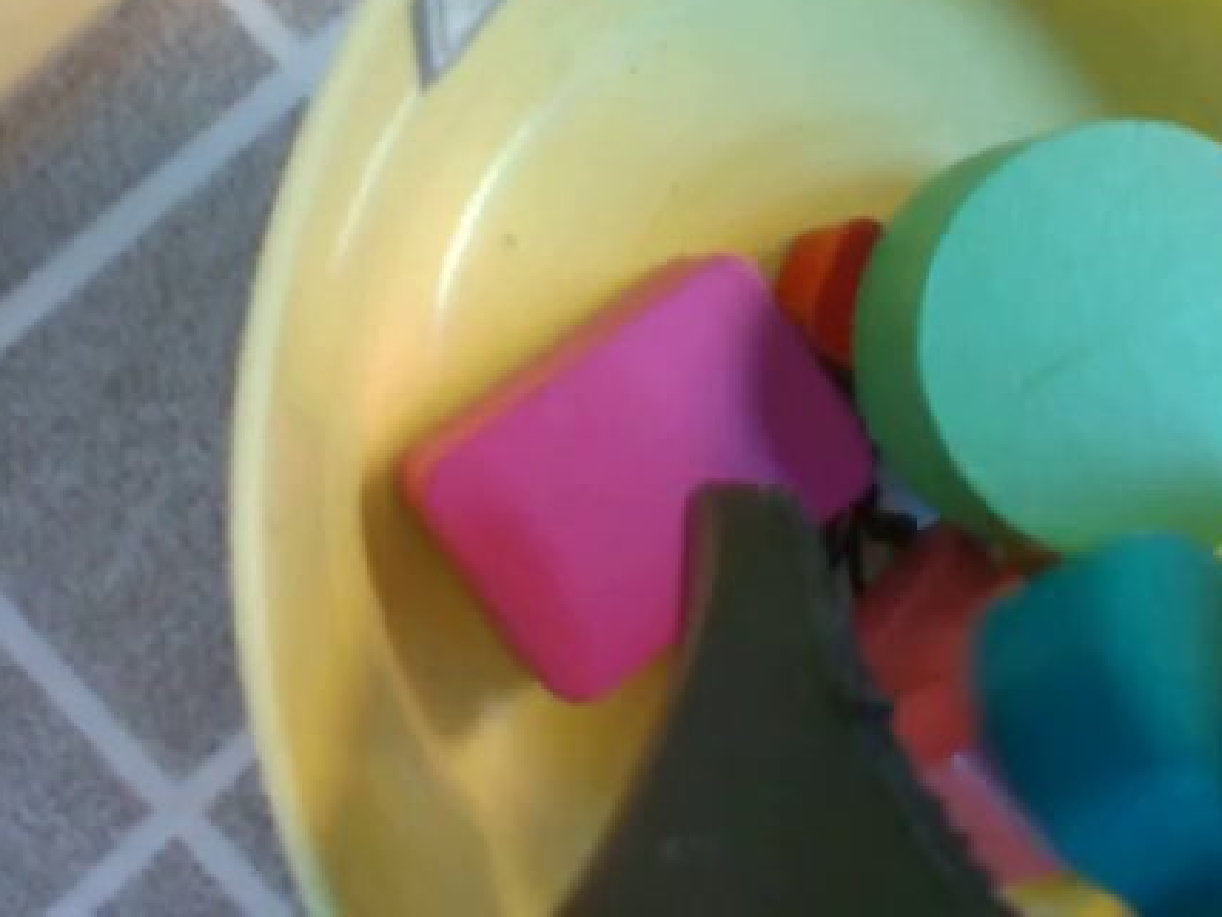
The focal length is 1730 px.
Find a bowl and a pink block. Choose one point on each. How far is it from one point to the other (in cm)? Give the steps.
Bowl: at (514, 121), depth ≈ 15.1 cm
Pink block: at (628, 459), depth ≈ 14.3 cm
Gap in the image plane ≈ 3.0 cm
Depth gap = 15.1 - 14.3 = 0.8 cm
Distance = √(gap in the image plane² + depth gap²) = √(3.0² + 0.8²) = 3.1 cm
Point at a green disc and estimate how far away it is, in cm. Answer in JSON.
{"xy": [1100, 334], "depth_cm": 13.7}
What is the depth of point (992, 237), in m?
0.136
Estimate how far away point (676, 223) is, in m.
0.156
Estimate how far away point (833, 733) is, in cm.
8.0
